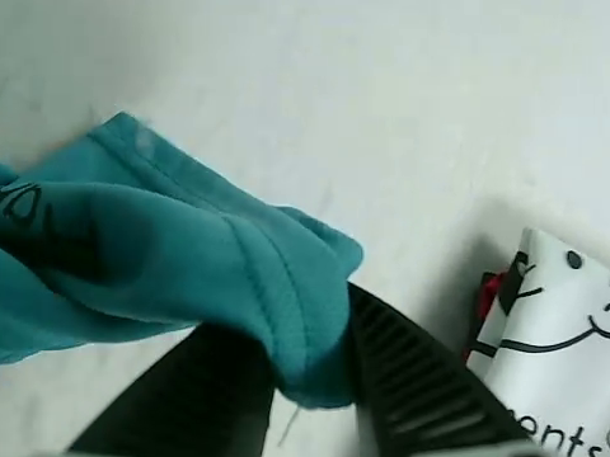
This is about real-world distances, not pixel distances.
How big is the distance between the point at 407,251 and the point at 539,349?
0.08 meters

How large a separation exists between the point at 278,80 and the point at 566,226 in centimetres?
17.1

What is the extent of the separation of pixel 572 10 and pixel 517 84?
53 millimetres

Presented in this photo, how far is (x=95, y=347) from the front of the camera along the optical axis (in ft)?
0.86

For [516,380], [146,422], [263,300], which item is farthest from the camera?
[516,380]

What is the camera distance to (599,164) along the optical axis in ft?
1.00

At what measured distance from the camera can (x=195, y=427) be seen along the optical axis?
92 millimetres

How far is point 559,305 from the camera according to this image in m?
0.25

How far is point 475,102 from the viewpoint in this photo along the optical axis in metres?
0.29

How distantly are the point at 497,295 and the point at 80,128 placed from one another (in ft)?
0.67

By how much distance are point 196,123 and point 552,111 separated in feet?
0.61

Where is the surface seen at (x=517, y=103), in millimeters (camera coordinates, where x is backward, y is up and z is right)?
(-296, 66, 113)

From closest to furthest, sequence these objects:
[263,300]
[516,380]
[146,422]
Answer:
[146,422] → [263,300] → [516,380]

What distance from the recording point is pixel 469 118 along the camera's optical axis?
0.957 ft

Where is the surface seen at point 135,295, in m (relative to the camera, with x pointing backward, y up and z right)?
(-0.127, -0.014, -0.036)

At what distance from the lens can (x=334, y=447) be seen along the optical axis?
0.921 ft

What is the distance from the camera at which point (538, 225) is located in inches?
11.76

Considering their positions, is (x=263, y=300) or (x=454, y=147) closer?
(x=263, y=300)

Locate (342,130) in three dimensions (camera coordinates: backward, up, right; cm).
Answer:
(-28.1, 4.9, 1.8)

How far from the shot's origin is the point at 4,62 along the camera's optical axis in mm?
257

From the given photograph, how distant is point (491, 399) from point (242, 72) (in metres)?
0.21

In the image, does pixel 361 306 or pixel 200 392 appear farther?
pixel 361 306

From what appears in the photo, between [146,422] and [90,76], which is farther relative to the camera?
[90,76]
